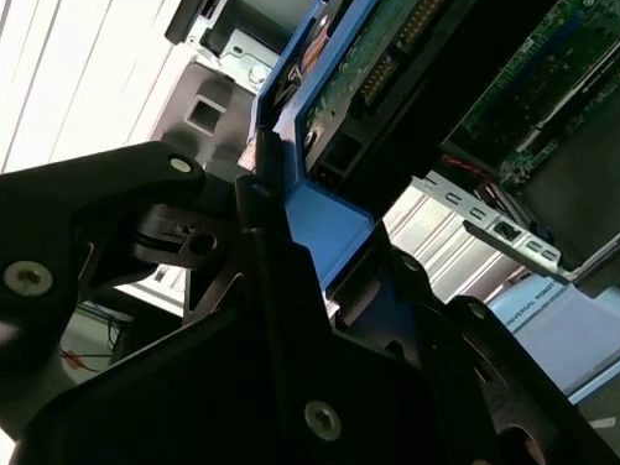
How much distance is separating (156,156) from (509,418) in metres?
0.093

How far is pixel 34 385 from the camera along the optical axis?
6.5 cm

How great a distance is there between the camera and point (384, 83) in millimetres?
123

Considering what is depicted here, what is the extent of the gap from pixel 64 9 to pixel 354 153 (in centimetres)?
39.8

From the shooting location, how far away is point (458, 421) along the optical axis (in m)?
0.080

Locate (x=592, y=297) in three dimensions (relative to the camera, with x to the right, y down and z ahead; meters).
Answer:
(0.212, 0.049, 0.384)

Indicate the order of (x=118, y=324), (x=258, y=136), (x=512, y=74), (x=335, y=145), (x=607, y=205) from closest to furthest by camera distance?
(x=335, y=145), (x=258, y=136), (x=607, y=205), (x=512, y=74), (x=118, y=324)

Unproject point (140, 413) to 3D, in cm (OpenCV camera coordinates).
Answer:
(-2.1, 2.3, 6.0)

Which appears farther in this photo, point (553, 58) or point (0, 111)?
point (0, 111)

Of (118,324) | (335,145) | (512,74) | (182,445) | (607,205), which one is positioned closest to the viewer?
(182,445)

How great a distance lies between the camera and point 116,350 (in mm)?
1436

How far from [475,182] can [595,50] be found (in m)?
0.150

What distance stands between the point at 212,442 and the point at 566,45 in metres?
0.450

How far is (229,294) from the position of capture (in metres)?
0.094

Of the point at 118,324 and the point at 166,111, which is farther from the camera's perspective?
the point at 118,324

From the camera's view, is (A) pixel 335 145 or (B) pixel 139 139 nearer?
(A) pixel 335 145

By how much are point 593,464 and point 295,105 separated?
0.126 meters

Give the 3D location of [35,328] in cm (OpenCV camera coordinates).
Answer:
(-3.7, 1.3, 6.3)

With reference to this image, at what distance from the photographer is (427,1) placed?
0.115 metres

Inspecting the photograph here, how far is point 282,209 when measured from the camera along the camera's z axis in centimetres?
11.4

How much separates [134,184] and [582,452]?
0.321 ft

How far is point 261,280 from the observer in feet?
0.279

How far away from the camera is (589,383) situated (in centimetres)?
66.1
